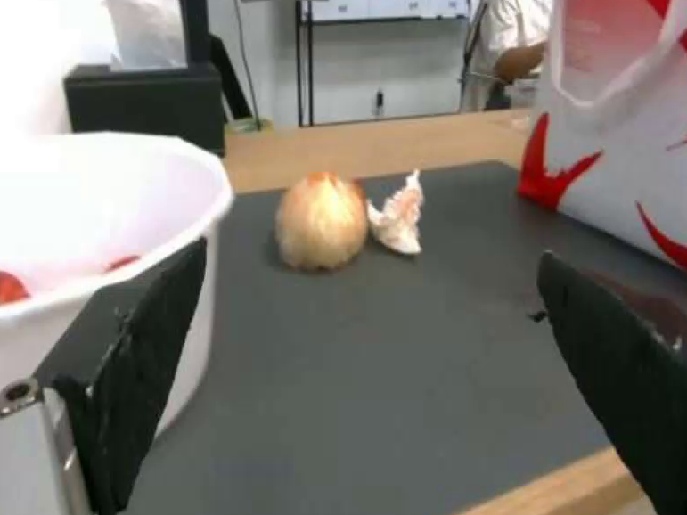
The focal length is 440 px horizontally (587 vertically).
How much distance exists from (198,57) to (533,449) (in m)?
0.787

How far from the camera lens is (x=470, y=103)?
2374mm

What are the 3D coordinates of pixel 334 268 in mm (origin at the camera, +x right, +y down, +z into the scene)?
(-8, 7, 385)

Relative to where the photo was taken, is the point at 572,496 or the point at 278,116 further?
the point at 278,116

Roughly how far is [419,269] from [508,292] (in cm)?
7.6

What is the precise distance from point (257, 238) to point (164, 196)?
0.408 feet

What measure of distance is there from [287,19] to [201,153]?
2790mm

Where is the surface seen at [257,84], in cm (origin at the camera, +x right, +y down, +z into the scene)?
(-57.2, -86.9, 290.0)

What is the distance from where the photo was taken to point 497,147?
711 mm

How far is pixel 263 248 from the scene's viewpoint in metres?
0.414

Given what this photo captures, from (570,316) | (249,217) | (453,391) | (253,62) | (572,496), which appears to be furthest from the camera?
(253,62)

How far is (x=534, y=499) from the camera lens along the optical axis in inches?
8.58

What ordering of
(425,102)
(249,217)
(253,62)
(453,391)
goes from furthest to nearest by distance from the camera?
(425,102)
(253,62)
(249,217)
(453,391)

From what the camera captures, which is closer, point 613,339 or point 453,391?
point 613,339

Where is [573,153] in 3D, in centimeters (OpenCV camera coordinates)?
(23.9, -8.1, 45.2)

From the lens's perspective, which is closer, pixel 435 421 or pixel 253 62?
pixel 435 421

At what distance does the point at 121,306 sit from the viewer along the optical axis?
93 mm

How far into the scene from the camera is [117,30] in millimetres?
556

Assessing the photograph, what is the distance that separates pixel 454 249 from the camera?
16.63 inches

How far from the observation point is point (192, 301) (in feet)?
0.392

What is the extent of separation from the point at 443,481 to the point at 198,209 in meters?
0.197

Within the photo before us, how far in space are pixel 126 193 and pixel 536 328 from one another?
320mm

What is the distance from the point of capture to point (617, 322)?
0.305 feet
